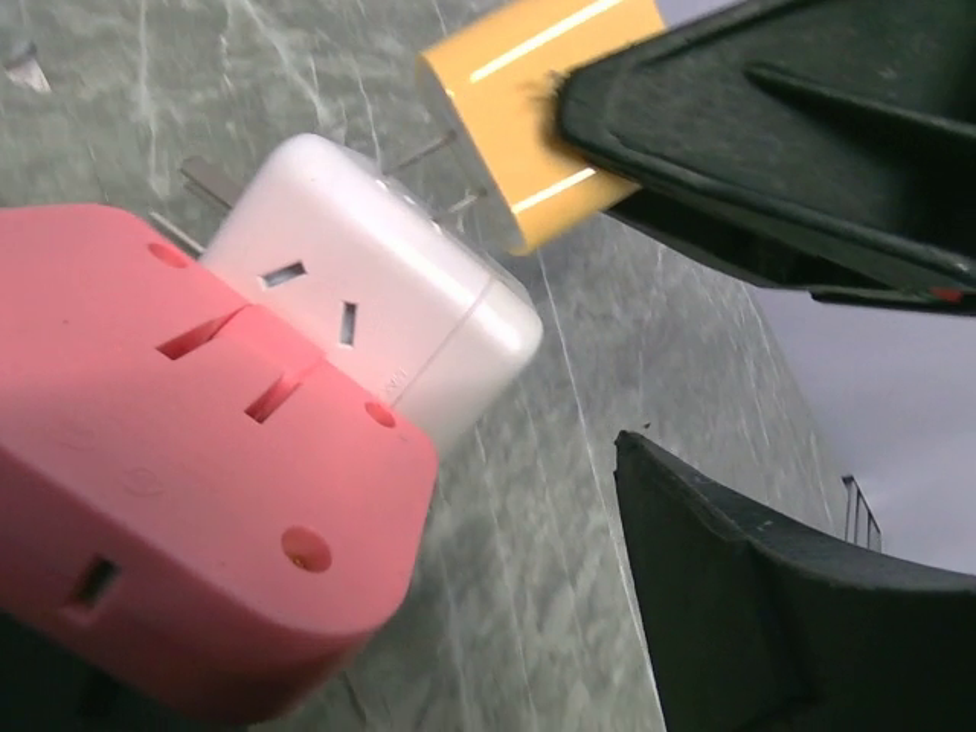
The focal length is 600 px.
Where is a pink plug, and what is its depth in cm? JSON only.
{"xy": [215, 502], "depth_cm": 6.1}
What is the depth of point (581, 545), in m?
0.243
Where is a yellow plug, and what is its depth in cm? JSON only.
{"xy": [490, 77], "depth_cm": 10.4}
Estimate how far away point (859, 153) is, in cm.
10.7
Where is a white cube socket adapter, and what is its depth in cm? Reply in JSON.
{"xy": [324, 243], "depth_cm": 9.9}
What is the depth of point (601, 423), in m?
0.290
